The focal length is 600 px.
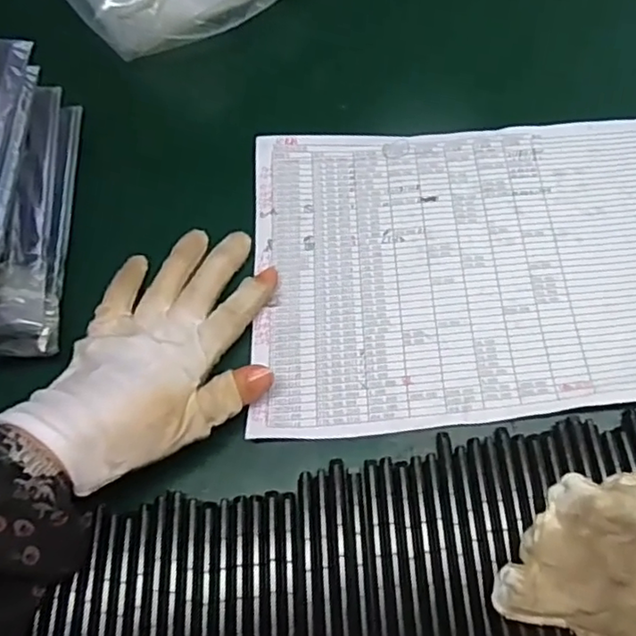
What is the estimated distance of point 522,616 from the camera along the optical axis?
0.860 ft

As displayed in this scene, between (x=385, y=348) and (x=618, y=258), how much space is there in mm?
158

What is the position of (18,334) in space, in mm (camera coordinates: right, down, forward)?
(-158, 7, 361)

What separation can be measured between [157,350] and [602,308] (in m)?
0.253

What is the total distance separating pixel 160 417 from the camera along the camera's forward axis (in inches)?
12.28

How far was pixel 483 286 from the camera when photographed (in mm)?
356

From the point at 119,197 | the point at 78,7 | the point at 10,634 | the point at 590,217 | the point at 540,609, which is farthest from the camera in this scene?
the point at 119,197

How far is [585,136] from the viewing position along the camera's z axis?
39.1cm

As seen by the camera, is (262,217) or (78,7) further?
(78,7)

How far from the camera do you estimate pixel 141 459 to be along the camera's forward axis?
0.309 meters

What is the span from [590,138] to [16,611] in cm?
41.7

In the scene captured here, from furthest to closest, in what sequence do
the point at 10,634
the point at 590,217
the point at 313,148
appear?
the point at 313,148 > the point at 590,217 > the point at 10,634

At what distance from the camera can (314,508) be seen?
0.315 meters

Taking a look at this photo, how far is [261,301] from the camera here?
0.366 metres

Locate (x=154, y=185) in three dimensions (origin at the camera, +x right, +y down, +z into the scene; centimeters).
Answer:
(-18.0, -15.6, 72.3)

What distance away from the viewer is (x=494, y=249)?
0.365 metres

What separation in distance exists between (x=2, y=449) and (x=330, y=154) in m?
0.254

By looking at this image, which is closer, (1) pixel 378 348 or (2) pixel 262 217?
(1) pixel 378 348

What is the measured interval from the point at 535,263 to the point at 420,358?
95 mm

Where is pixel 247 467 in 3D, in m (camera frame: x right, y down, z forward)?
(-0.033, 0.077, 0.330)

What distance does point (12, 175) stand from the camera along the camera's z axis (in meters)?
0.370

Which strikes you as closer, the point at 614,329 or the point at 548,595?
the point at 548,595

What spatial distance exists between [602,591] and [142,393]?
0.233m
